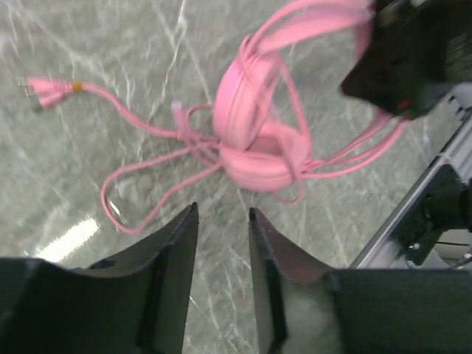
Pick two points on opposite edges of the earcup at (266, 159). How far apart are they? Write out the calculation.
Real size ≈ 9.4 cm
Opposite edges: (230, 177), (305, 141)
Apparent size = √((305 - 230)² + (177 - 141)²) = 83 px
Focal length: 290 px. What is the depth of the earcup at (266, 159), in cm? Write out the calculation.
Depth = focal length × real size / apparent size = 290 × 9.4 / 83 = 32.8 cm
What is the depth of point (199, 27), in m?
0.420
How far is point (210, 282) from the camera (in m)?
0.359
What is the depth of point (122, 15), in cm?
38.6
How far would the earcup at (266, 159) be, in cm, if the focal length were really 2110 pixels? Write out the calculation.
Depth = focal length × real size / apparent size = 2110 × 9.4 / 83 = 239.0 cm
